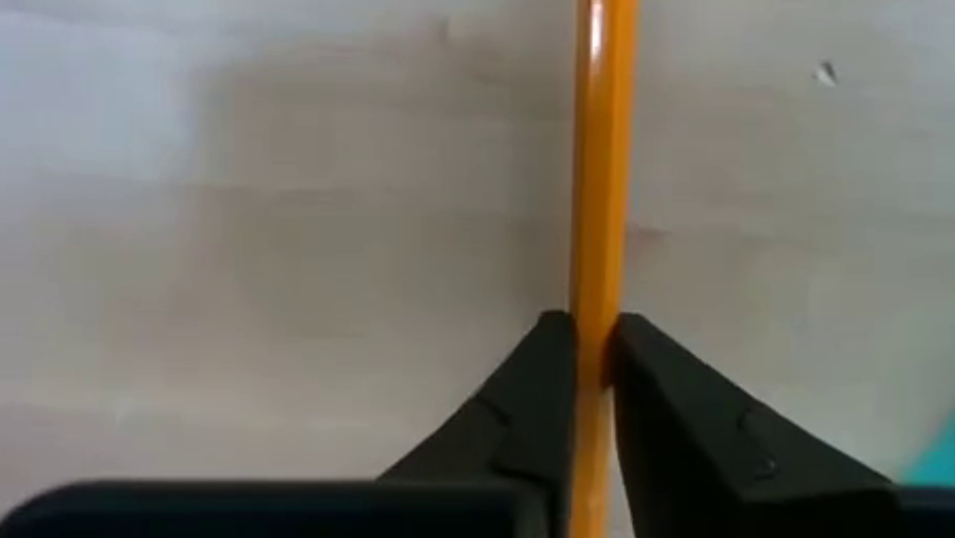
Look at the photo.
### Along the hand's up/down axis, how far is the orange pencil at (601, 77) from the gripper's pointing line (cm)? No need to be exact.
up: 4 centimeters

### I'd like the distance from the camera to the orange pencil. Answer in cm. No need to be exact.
~10 centimeters

